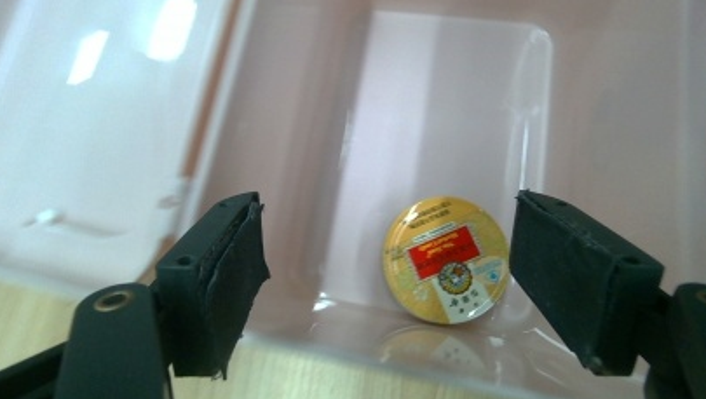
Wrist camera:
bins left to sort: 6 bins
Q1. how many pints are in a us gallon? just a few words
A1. 8 pints

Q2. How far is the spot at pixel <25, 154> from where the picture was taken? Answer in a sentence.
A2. It's roughly 0.171 m from the lens.

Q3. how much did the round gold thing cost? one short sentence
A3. i can't tell its price from a photo.

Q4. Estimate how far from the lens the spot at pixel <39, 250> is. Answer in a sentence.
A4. Its depth is about 0.151 m.

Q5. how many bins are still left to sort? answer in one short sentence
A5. there are 6 bins left to sort.

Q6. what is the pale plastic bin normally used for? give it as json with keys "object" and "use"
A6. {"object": "plastic bin", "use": "holding and storing things"}

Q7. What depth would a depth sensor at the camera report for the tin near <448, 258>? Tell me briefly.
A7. 0.221 m or so.

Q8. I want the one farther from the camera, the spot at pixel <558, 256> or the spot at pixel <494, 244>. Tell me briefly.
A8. Looks like the spot at pixel <494, 244>.

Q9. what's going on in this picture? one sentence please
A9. a gripper's two dark jaws are over a pale plastic bin with a round gold tin with a red label lying in it, and another pale container sits alongside on a light wood surface.

